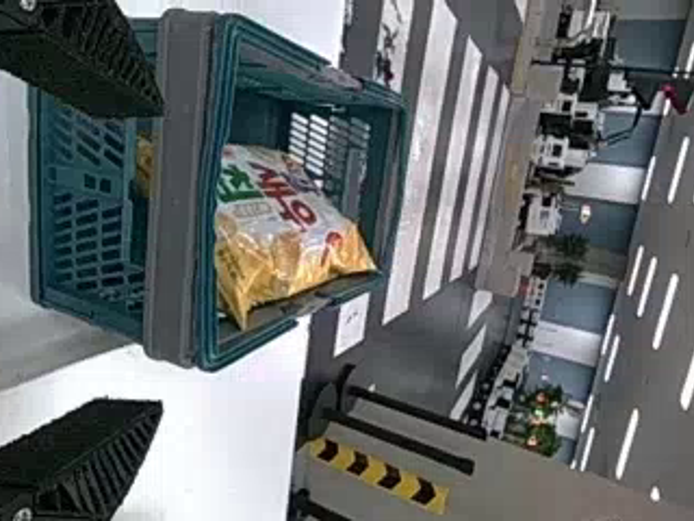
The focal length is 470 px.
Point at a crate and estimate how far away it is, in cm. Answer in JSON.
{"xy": [122, 252], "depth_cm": 29.4}
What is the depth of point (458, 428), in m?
2.716
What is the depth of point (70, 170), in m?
0.304
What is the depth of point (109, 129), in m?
0.285
